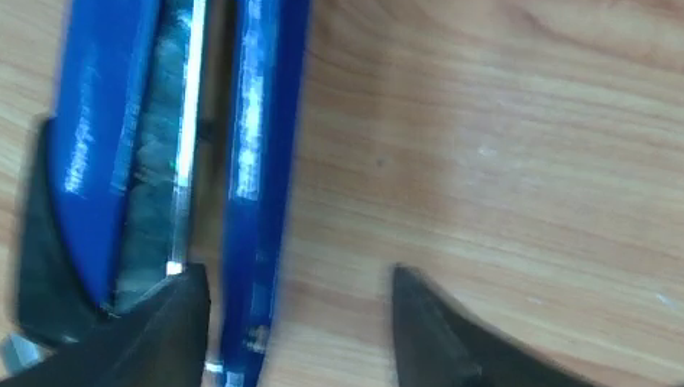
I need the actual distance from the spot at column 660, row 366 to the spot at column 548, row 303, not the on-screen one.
Approx. 3.8 cm

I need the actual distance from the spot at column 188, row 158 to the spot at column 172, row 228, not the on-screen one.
Approx. 1.5 cm

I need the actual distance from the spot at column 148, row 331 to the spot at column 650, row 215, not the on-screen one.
Approx. 12.8 cm

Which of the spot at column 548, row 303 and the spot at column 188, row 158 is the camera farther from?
The spot at column 548, row 303

